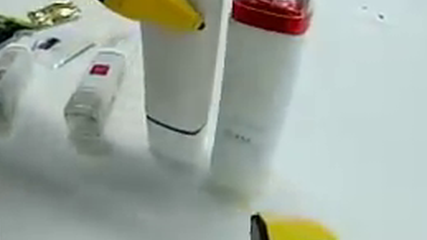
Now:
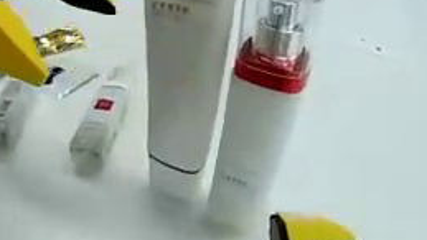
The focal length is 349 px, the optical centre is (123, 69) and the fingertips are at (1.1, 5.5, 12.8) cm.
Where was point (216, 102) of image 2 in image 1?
[214, 57]
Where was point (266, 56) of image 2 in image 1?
out of view
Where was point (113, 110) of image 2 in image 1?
[110, 74]
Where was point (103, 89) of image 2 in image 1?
[98, 56]
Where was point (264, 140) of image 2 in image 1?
[268, 90]
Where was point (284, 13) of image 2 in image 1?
out of view
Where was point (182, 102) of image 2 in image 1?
[178, 55]
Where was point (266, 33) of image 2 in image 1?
out of view
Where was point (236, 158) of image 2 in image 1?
[239, 112]
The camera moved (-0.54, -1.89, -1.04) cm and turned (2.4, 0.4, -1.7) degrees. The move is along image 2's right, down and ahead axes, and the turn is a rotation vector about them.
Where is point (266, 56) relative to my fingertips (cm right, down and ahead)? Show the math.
Same point in image 1: out of view, so can't triangulate
Estimated depth ≈ 15.9 cm
Right of the camera ≈ 6.9 cm
Down from the camera ≈ -0.6 cm
Offset = (right, down, depth) - fingertips = (6.9, -0.6, 15.9) - (1.1, 5.5, 12.8) = (5.8, -6.1, 3.1) cm
If I closed now, would that point be between the fingertips? no
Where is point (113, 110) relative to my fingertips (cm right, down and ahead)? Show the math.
Same point in image 1: (110, 74)
Lens distortion: small
Without the rotation = (110, 74) rotated by (-2.4, -0.4, 1.7) degrees = (107, 88)
Parallax in y = 88 - 110 = -22 px
Pixels from centre = 88 - 69 = 19 px
Depth = (focal length * move down - pixels from centre * move ahead) / parallax = (349 * (-1.89) - 19 * (-1.04)) / (-22) = (-659.61 - (-19.76)) / (-22) = -639.85 / (-22) = 29.1 cm
Right of the camera = (x - centre x) * depth / focal length = (113 - 123) * 29.1 / 349 = -0.8 cm
Down from the camera = (y - centre y) * depth / focal length = (110 - 69) * 29.1 / 349 = 3.4 cm
Offset = (right, down, depth) - fingertips = (-0.8, 3.4, 29.1) - (1.1, 5.5, 12.8) = (-1.9, -2.1, 16.3) cm
If I closed now, would that point be between the fingertips? no
